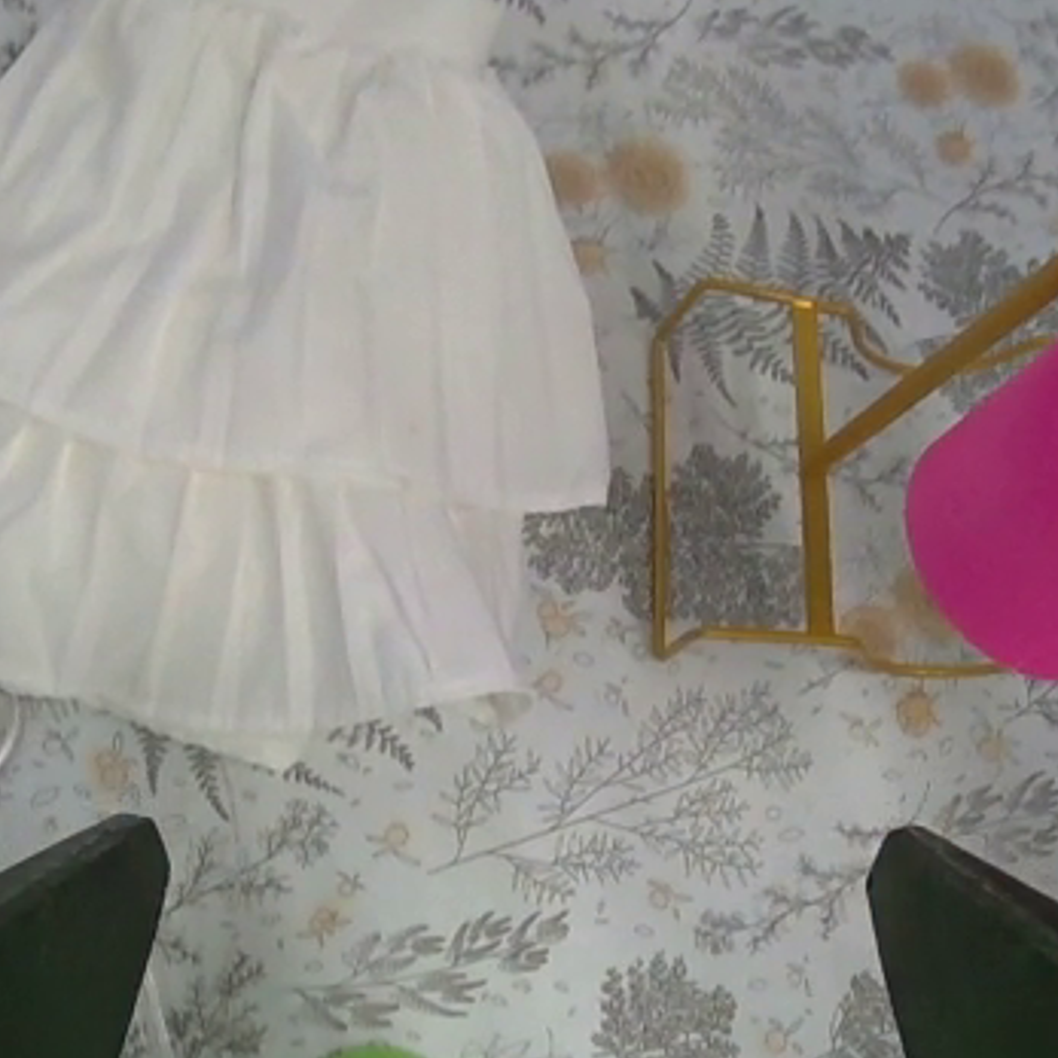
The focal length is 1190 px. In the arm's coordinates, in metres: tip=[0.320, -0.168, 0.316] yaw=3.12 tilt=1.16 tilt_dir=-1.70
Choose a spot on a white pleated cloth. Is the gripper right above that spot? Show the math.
White pleated cloth: pixel (202, 376)
Going straight down, the gripper lands at: (300, 963)
Error right in the image ≈ -0.050 m
Error up in the image ≈ 0.204 m
Image right, in the arm's axes = (cos(yaw), sin(yaw)) = (cos(3.12), sin(3.12)) = (-1.000, 0.022)
Image up, in the arm's axes = (-sin(yaw), cos(yaw)) = (-0.022, -1.000)
Move = error right · image right + error up · image up = -0.050 · (-1.000, 0.022) + 0.204 · (-0.022, -1.000) = (0.046, -0.205) m
Target = tip + move = (0.320, -0.168) + (0.046, -0.205) = (0.366, -0.373) m
Length of the move = √(0.046² + (-0.205)²) = 0.210 m
Lined up (within 0.02 m)? 0.210 ≥ 0.02, so no
